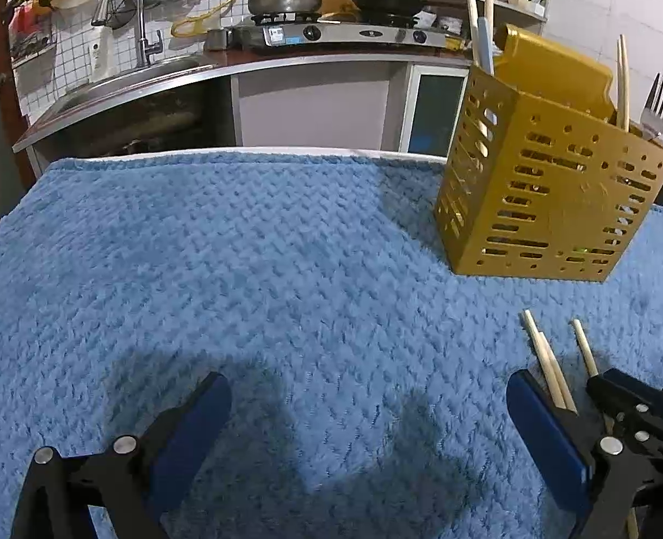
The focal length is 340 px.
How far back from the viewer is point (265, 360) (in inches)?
6.64

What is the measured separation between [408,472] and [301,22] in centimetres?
111.5

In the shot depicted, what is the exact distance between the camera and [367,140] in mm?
1184

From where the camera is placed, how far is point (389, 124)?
1.161 metres

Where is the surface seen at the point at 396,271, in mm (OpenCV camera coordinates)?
(43, 1, 217)

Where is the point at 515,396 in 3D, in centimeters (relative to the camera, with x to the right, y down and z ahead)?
(6.4, 4.5, 10.0)

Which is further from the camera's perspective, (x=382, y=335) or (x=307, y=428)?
(x=382, y=335)

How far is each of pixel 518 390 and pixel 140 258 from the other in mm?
243

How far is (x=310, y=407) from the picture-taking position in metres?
0.151

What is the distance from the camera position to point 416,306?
7.75 inches

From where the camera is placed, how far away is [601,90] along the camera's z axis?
0.173 metres

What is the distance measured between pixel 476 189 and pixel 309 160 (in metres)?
0.181

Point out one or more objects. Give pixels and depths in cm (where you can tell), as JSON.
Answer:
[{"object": "yellow slotted utensil holder", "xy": [546, 189], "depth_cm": 16.6}, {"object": "blue towel", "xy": [258, 288], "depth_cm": 20.3}, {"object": "fork", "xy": [658, 103]}, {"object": "chopsticks", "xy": [549, 363], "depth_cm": 16.0}]

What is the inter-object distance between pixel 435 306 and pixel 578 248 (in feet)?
0.399

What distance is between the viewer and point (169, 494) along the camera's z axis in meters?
0.065

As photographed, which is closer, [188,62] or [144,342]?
[144,342]

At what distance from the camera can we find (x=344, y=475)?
0.128 meters
